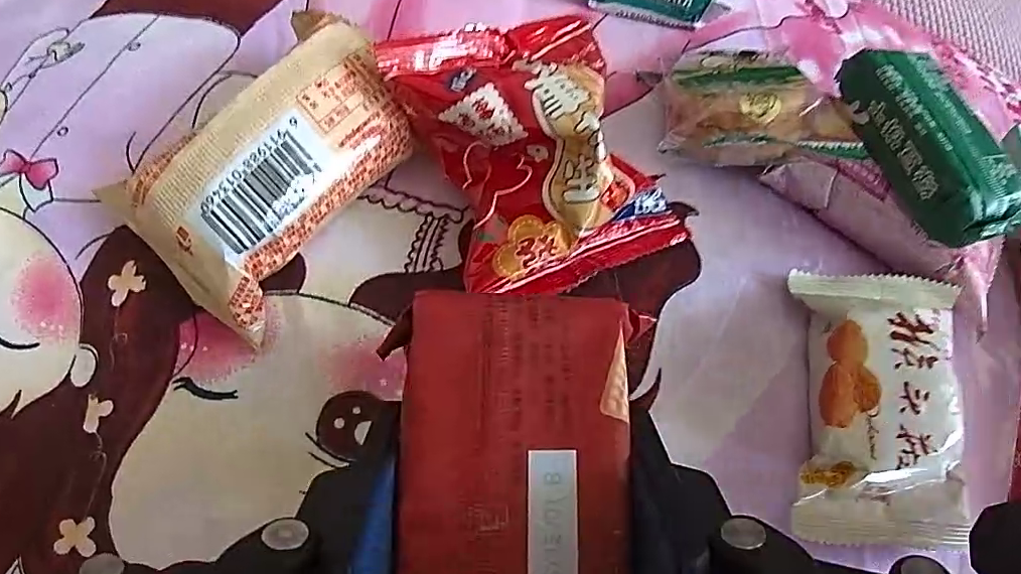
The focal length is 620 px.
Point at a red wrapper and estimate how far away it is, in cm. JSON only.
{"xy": [505, 106], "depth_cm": 15.3}
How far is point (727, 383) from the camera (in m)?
0.165
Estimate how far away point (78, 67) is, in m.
0.184
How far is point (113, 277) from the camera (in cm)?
15.9
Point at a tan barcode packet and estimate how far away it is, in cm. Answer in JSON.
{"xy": [237, 197], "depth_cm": 14.2}
